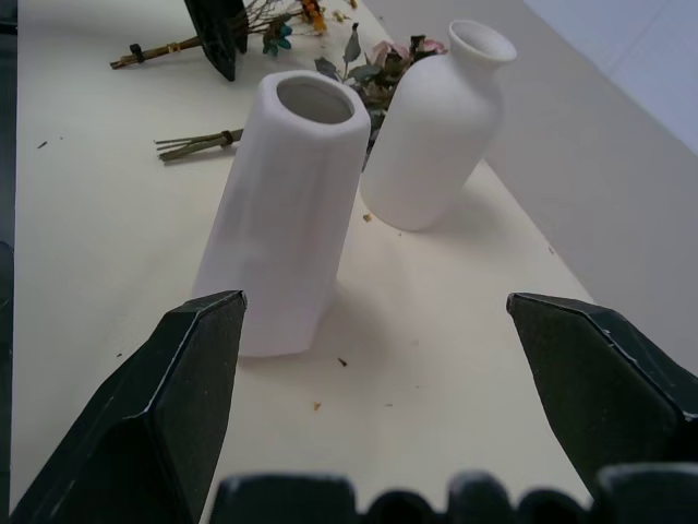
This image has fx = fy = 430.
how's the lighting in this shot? Soft and a bit dim, with faint shadows beside the vases.
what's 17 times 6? 102
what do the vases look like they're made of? probably matte ceramic
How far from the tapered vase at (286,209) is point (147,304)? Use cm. 12.5
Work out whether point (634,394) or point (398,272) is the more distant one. point (398,272)
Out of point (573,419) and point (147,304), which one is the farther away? point (147,304)
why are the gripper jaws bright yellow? they're not, they're black
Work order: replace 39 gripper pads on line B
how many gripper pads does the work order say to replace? It says to replace 39 gripper pads.
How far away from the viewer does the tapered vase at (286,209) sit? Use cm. 16.7
